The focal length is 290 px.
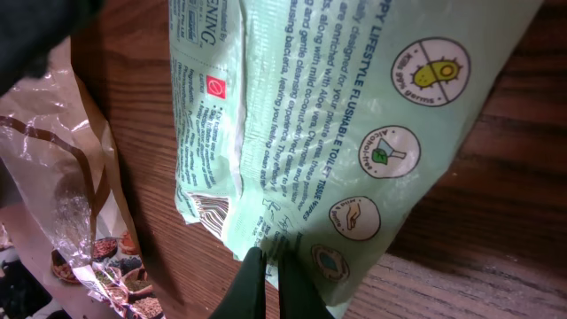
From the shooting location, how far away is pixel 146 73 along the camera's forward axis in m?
0.134

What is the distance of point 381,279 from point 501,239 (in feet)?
0.125

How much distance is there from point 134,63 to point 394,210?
0.437 feet

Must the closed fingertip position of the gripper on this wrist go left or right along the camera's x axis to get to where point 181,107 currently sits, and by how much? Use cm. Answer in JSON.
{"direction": "left", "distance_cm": 2.8}

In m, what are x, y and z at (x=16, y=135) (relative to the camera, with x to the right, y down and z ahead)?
(-0.142, -0.012, 0.153)

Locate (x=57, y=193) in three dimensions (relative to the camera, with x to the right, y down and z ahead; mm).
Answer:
(-131, 21, 167)

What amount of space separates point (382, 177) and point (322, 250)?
27mm

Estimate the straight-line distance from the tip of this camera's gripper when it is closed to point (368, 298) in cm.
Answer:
3.5

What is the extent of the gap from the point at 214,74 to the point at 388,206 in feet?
0.170

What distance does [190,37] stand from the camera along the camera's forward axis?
6.9cm

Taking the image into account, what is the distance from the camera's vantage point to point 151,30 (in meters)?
0.122

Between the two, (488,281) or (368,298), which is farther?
(368,298)

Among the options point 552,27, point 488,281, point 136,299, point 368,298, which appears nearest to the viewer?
point 552,27

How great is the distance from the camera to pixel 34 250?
497mm

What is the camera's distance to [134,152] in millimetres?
166

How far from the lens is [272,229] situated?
0.083 meters

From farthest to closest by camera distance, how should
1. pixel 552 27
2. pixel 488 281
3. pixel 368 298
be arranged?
pixel 368 298
pixel 488 281
pixel 552 27

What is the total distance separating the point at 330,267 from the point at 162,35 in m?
0.110

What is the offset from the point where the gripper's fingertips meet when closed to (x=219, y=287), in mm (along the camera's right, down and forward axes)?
(-34, 37, 65)

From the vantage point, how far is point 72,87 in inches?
5.65

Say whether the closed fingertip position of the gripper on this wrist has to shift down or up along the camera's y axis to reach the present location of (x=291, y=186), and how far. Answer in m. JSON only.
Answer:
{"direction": "up", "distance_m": 0.028}

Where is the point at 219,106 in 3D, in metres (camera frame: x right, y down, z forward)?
(-0.016, -0.013, 0.074)

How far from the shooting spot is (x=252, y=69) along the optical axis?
65 millimetres

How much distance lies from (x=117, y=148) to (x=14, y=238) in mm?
649

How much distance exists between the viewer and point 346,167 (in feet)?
0.213

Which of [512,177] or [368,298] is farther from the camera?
[368,298]
